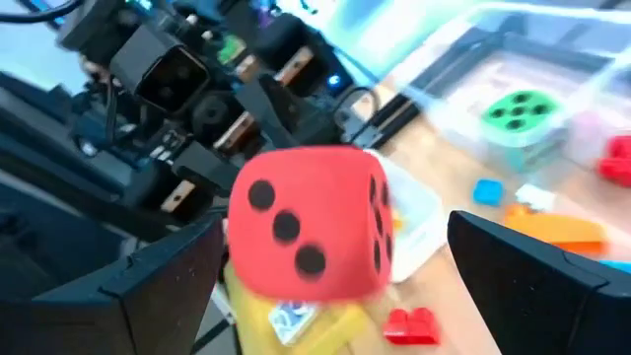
Determine whether the die at (308, 222) is positioned to the right of the gripper in the frame.
no
